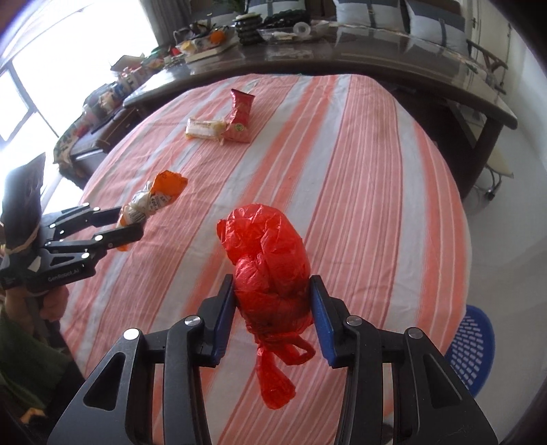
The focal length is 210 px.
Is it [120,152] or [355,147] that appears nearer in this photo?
[355,147]

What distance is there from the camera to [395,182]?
191 mm

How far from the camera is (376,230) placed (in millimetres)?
173

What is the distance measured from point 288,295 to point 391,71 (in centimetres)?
49.0

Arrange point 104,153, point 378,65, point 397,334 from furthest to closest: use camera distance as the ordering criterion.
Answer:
1. point 104,153
2. point 378,65
3. point 397,334

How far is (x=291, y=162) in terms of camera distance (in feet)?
0.78

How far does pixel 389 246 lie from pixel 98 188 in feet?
1.59

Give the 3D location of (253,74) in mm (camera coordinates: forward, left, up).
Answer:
(414, 43, 369)

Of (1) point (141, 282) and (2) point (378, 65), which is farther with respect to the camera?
(2) point (378, 65)

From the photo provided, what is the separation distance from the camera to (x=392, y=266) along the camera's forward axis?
0.15 m

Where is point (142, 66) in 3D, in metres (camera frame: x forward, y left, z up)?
(0.858, 0.819, 1.021)

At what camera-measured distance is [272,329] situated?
0.343 feet

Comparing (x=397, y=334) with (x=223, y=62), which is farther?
(x=223, y=62)

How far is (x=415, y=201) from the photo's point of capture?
17.5 cm

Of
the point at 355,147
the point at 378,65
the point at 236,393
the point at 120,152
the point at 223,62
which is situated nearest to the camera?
the point at 236,393

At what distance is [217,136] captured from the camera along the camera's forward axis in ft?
0.89

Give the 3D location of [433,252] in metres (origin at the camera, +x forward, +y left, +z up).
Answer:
(0.147, -0.145, -0.023)

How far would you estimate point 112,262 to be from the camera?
220 mm

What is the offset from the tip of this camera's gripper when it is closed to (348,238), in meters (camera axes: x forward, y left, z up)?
(0.049, -0.067, 0.026)

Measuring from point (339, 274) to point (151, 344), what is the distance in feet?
0.48

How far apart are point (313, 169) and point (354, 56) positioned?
0.39 metres

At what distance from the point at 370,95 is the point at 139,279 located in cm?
42.4

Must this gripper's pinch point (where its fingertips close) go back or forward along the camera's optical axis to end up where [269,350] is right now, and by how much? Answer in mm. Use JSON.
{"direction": "back", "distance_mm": 24}

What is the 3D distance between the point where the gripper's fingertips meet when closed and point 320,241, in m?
0.07

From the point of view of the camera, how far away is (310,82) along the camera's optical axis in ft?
1.12

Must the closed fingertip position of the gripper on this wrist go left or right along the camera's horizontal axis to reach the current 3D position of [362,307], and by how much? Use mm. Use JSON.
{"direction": "right", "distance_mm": 70}

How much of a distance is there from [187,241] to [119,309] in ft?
0.40
